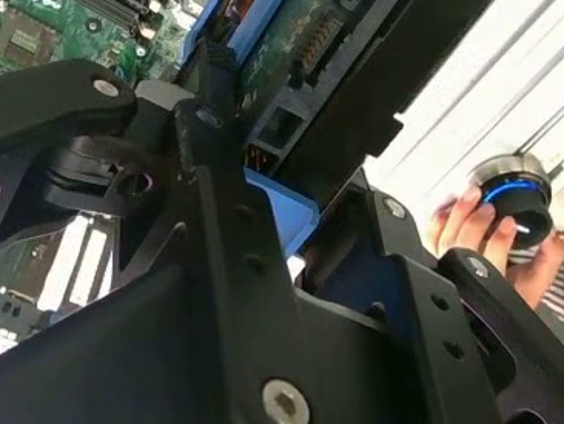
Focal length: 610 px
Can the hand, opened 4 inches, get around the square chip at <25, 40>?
Yes.

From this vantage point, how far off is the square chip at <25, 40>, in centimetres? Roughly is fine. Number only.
45

